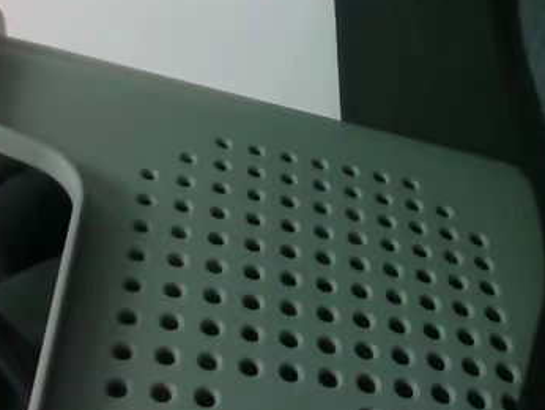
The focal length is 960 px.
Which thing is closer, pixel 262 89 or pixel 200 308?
pixel 200 308

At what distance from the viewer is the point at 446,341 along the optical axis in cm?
24.1

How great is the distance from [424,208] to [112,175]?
3.48 inches

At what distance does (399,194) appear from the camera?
27.6cm

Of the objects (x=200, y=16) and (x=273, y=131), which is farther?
(x=200, y=16)

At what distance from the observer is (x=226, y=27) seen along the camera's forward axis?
2.114ft

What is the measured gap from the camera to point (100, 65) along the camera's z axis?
280mm

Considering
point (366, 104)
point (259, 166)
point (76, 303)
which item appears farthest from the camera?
point (366, 104)

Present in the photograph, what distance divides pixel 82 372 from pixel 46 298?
0.024 m

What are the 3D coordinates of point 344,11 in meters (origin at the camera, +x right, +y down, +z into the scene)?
(0.048, -0.130, 0.647)

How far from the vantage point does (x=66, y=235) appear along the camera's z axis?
248 mm

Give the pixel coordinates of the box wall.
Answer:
[300, 360]

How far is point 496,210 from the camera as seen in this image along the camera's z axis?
28.5 cm

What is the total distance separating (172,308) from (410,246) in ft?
0.235

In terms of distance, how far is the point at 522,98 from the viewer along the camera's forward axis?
27.3cm

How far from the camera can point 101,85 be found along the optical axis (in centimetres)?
27.3

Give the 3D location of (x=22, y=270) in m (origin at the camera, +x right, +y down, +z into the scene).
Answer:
(-0.062, 0.016, 0.246)
